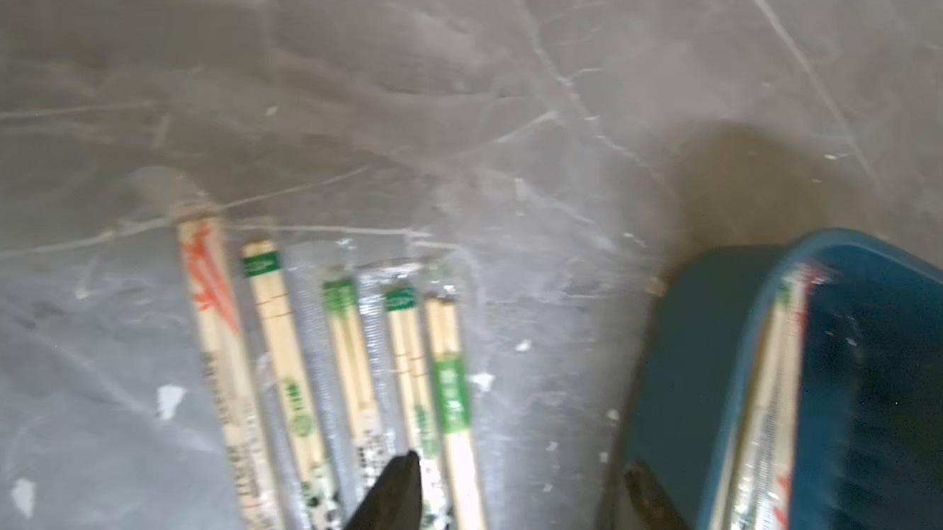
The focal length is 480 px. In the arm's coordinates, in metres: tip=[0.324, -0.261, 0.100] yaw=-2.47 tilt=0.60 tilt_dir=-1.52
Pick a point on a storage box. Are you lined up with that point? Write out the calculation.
Storage box: pixel (892, 391)
Where the gripper would land if lowered vertically: (419, 361)
Gap right in the image ≈ 0.240 m
Gap up in the image ≈ -0.035 m
Image right, in the arm's axes = (cos(yaw), sin(yaw)) = (cos(-2.47), sin(-2.47)) = (-0.783, -0.622)
Image up, in the arm's axes = (-sin(yaw), cos(yaw)) = (0.622, -0.783)
Move = gap right × image right + gap up × image up = 0.240 × (-0.783, -0.622) + (-0.035) × (0.622, -0.783) = (-0.210, -0.122) m
New position = tip + move = (0.324, -0.261) + (-0.210, -0.122) = (0.114, -0.383) m
Length of the move = √((-0.210)² + (-0.122)²) = 0.243 m
Lined up (within 0.02 m)? 0.243 ≥ 0.02, so no
